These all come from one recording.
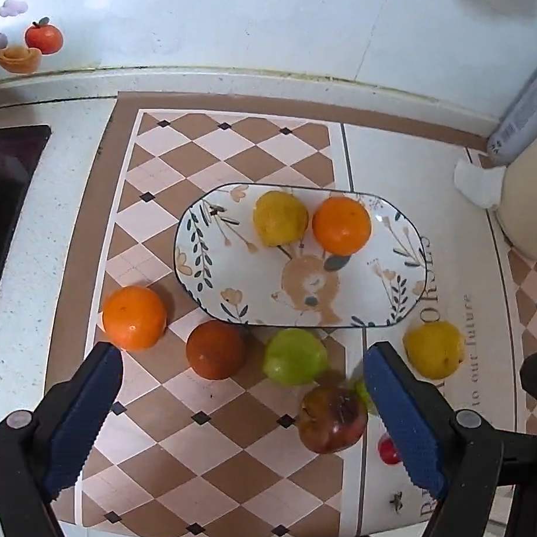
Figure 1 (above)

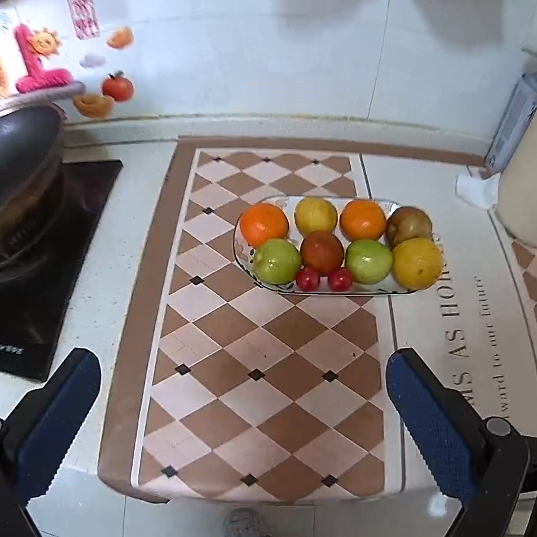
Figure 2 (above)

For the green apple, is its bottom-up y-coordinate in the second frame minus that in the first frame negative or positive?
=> positive
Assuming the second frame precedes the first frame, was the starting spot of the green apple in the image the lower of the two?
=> no
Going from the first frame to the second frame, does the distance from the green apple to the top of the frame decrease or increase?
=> decrease
